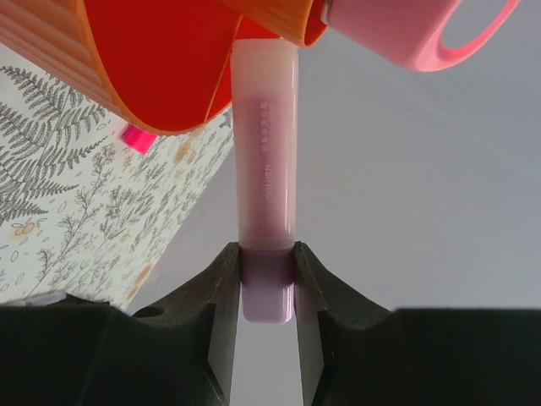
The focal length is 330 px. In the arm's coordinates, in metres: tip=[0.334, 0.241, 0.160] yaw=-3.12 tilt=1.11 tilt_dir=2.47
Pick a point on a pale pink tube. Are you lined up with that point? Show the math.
Pale pink tube: at (264, 63)
Spot straight below the gripper: (10, 81)
Error right in the image ≈ 0.052 m
Error up in the image ≈ 0.045 m
Image right, in the arm's axes = (cos(yaw), sin(yaw)) = (cos(-3.12), sin(-3.12)) = (-1.000, -0.022)
Image up, in the arm's axes = (-sin(yaw), cos(yaw)) = (0.022, -1.000)
Move = error right × image right + error up × image up = 0.052 × (-1.000, -0.022) + 0.045 × (0.022, -1.000) = (-0.051, -0.046) m
Goal = tip + move = (0.334, 0.241) + (-0.051, -0.046) = (0.283, 0.195) m
Length of the move = √((-0.051)² + (-0.046)²) = 0.069 m
Lined up (within 0.02 m)? 0.069 ≥ 0.02, so no
